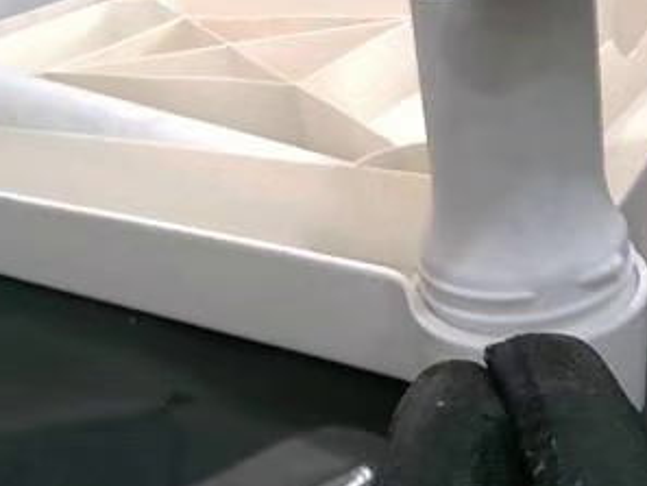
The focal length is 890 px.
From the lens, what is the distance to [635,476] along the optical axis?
64 millimetres

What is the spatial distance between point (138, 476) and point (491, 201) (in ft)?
0.362

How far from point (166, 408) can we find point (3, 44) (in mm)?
380

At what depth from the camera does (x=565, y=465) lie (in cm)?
6.7

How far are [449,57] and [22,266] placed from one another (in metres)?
0.206

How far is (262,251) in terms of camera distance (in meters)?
0.232

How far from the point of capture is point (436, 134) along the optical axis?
0.176 meters

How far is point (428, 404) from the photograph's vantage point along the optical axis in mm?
83

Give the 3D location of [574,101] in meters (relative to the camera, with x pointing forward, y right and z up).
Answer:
(0.164, 0.047, 0.027)

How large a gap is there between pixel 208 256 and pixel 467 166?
0.323 ft

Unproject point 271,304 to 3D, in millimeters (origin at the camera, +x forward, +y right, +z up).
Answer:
(240, -14, -17)

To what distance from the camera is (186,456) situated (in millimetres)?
219

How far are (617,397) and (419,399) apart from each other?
0.064 ft

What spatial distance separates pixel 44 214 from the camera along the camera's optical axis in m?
0.294

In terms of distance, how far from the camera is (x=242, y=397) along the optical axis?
237 mm

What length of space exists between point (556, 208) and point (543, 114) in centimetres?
2.0

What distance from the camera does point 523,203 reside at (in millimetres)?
171

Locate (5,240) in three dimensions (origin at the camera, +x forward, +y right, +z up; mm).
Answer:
(318, -109, 0)
